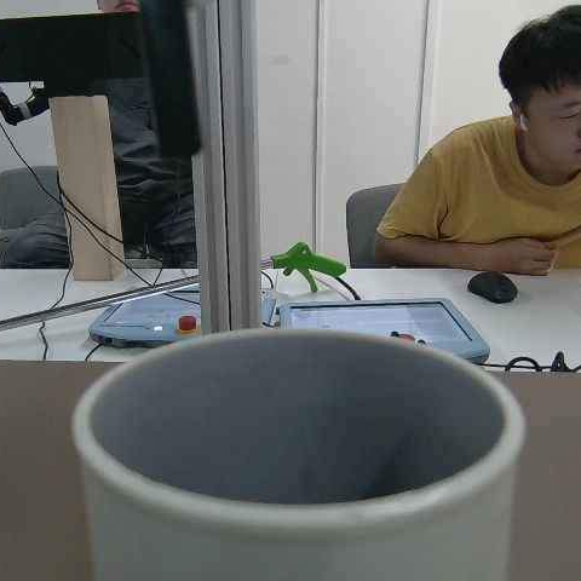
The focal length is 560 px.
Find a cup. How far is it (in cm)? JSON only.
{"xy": [259, 454], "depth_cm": 14.5}
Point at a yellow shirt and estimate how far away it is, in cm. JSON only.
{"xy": [470, 193], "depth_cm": 118.0}
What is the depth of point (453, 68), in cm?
224.3
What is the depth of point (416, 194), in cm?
125.4
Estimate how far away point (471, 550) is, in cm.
9.3
